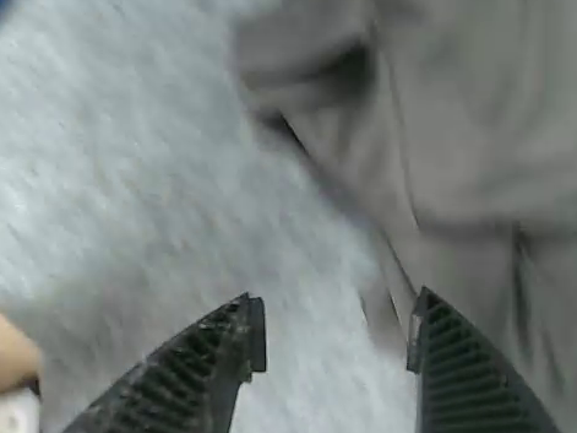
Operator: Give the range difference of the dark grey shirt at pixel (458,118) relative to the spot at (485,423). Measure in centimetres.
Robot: 13.5 cm.
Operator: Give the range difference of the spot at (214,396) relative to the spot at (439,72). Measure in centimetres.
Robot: -11.9 cm.
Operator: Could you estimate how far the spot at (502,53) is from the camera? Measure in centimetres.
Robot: 21.8 cm.
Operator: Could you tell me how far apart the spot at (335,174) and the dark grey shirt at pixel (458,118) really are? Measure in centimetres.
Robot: 5.4 cm.
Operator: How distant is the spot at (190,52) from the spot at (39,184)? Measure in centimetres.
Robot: 8.8 cm.
